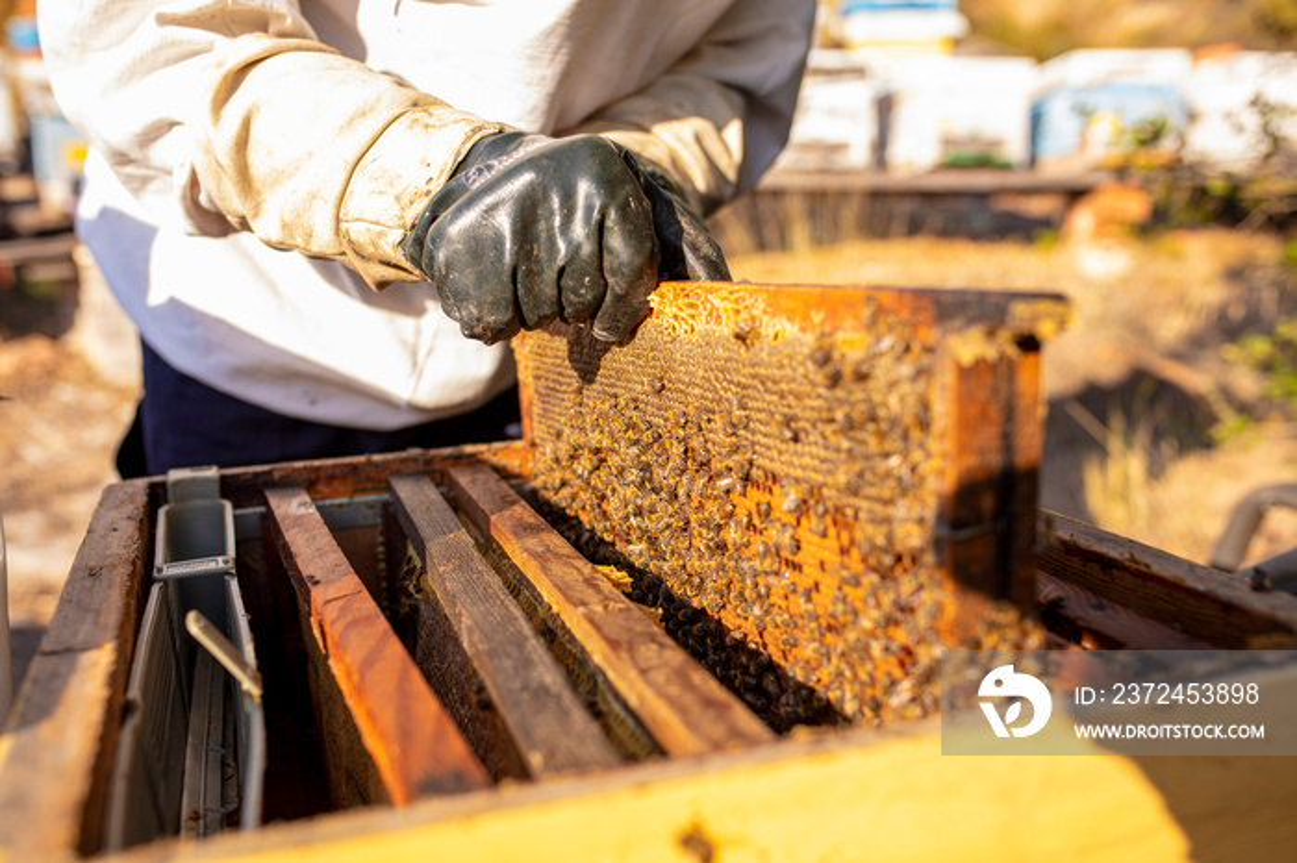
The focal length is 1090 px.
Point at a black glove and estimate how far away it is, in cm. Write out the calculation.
Position in the image: (554, 236)
Endpoints: (406, 239), (717, 247)
Size in the image = √((717 - 406)² + (247 - 239)²) = 311 px
Physical size ≈ 19.0 cm
Distance = focal length × physical size / size in the image = 1090 × 19.0 / 311 = 66.6 cm
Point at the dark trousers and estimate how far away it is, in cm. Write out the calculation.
Position in the image: (269, 434)
Endpoints: (132, 426), (517, 430)
Size in the image = √((517 - 132)² + (430 - 426)²) = 385 px
Physical size ≈ 37.7 cm
Distance = focal length × physical size / size in the image = 1090 × 37.7 / 385 = 106.7 cm
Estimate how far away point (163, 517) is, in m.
0.780
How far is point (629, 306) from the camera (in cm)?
68.3
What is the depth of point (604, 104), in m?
1.069
